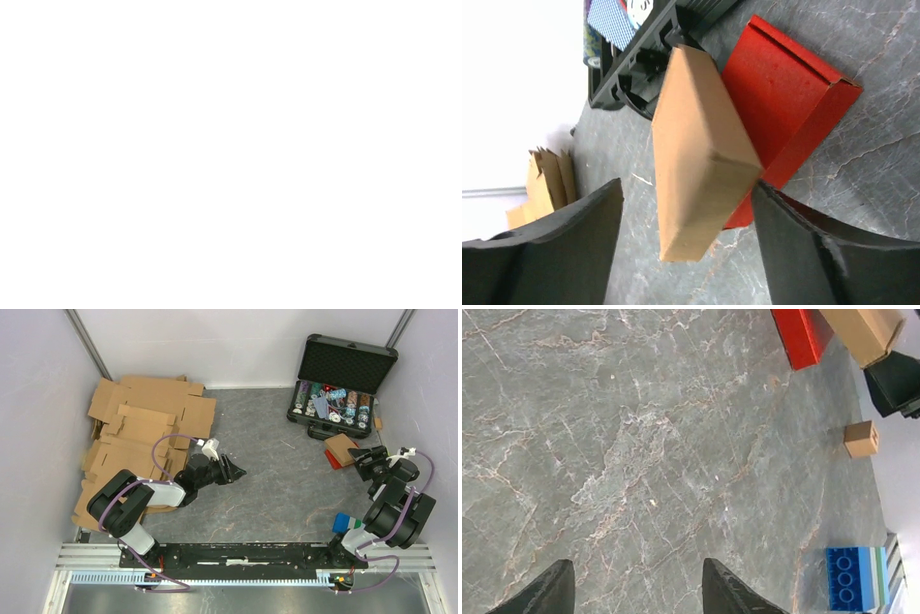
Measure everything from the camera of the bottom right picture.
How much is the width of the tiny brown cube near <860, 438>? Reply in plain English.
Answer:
1.6 inches, roughly.
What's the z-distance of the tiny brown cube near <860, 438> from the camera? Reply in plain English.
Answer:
It's roughly 20.6 inches from the lens.
